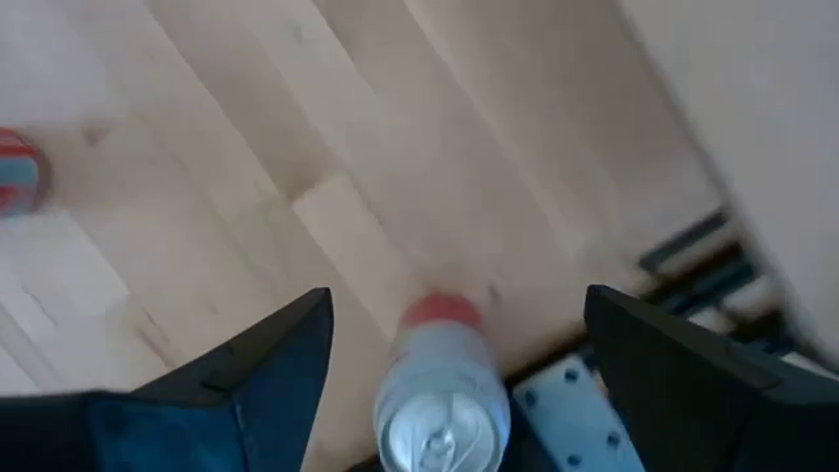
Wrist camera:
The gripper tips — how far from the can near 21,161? Something like 0.330 m.
